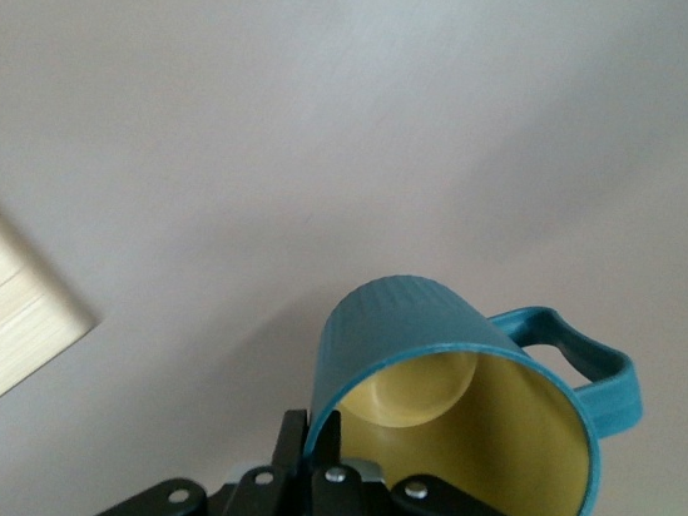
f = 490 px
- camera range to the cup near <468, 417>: 8.3 inches
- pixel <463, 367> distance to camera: 8.6 inches
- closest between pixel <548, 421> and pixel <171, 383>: pixel <548, 421>
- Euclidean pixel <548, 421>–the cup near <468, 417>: 2.1 inches
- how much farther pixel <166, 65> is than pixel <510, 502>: 6.6 inches
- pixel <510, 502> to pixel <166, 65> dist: 13.0 inches
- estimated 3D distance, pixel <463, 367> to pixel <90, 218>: 11.2 inches
